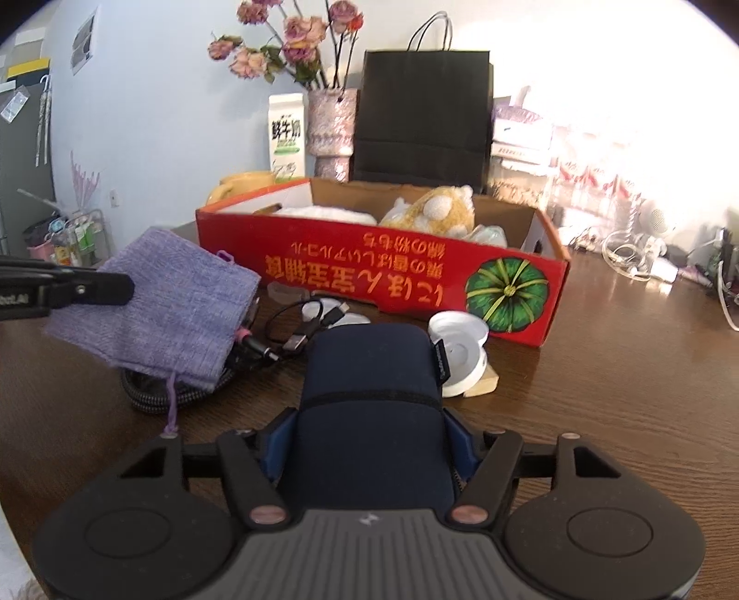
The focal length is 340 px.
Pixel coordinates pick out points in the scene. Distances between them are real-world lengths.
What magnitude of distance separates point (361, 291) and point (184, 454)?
0.669ft

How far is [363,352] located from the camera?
0.149 meters

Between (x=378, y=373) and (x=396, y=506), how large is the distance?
0.186 feet

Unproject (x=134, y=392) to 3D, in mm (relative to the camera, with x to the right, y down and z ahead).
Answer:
(-139, 35, 166)

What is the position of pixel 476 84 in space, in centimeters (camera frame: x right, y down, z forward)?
(18.1, -42.3, 44.9)

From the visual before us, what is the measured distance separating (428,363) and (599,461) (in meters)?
0.087

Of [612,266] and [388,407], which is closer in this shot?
[388,407]

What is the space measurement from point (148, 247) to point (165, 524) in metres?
0.184

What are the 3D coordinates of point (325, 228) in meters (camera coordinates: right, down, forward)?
(-0.034, -0.078, 0.247)

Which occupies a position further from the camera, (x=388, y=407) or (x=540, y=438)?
(x=540, y=438)

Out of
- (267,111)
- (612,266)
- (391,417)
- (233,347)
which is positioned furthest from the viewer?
(267,111)

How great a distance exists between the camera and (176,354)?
0.167 meters

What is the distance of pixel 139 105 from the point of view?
35.17 inches

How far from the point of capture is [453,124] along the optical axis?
1.664ft

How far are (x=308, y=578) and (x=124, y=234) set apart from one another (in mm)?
1772

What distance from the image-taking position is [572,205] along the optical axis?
52.9 centimetres

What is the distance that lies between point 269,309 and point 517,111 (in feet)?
1.620

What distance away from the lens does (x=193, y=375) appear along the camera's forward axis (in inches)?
6.61

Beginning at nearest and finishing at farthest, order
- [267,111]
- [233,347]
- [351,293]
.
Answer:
[233,347], [351,293], [267,111]

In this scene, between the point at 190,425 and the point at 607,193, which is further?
the point at 607,193

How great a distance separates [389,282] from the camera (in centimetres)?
25.4

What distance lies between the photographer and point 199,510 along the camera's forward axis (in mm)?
52

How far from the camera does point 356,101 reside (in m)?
0.571
